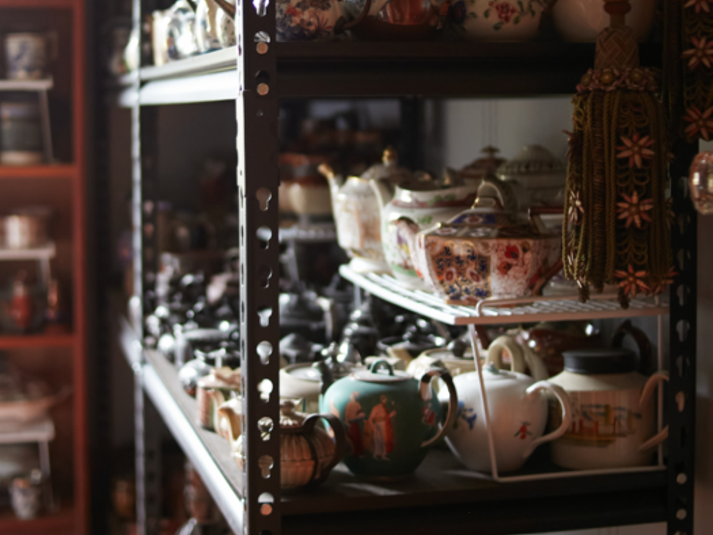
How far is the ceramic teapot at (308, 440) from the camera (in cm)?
125.2
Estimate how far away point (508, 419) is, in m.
1.31
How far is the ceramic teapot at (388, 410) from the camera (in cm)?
130.1
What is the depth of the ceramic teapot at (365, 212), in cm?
169.6
